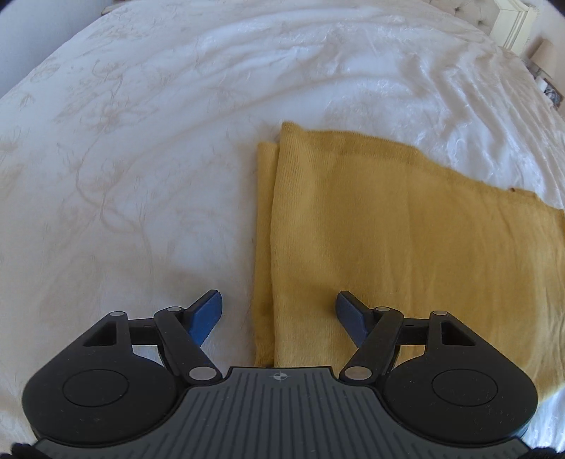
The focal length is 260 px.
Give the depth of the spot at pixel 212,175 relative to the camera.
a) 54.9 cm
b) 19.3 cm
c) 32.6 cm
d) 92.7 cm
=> b
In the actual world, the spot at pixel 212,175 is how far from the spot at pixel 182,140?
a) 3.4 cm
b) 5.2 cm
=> b
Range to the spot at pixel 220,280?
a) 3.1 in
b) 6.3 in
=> b
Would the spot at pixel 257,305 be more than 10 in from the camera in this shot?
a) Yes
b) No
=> b
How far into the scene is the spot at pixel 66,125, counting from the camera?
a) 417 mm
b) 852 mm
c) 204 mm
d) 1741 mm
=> c
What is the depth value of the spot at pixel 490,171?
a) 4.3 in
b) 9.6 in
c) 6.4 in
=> b
